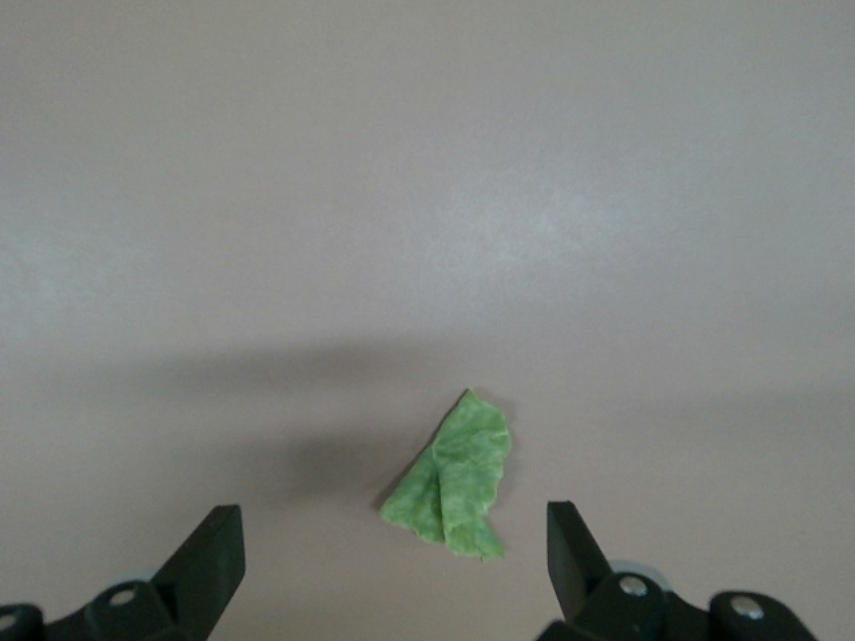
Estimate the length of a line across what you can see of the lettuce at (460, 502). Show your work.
Actual size ≈ 9.8 cm
Opposite edges: (434, 542), (508, 430)
Apparent size = √((508 − 434)² + (542 − 430)²) = 134 px
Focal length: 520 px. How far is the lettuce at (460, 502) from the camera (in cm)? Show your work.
Distance from the camera = focal length × actual size / apparent size = 520 × 9.8 / 134 = 38.0 cm
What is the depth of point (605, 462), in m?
0.370
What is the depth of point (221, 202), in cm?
36.0
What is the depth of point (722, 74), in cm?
35.1
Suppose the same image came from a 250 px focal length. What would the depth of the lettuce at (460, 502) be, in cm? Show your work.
Distance from the camera = focal length × actual size / apparent size = 250 × 9.8 / 134 = 18.3 cm
